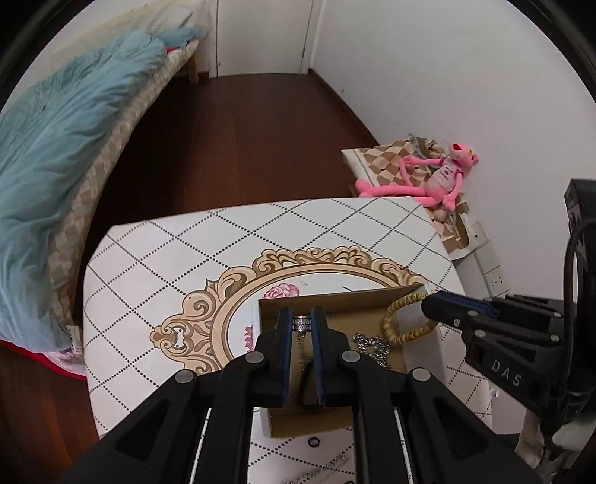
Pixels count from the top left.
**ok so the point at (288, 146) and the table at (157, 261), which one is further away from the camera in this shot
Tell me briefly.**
Probably the point at (288, 146).

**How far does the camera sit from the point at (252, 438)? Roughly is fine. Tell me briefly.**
I'd say 18 cm.

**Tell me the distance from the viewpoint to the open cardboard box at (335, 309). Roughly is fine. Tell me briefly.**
Approximately 24 cm.

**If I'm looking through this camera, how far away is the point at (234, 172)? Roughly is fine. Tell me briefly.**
Roughly 95 cm from the viewpoint.

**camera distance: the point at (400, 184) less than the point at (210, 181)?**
yes

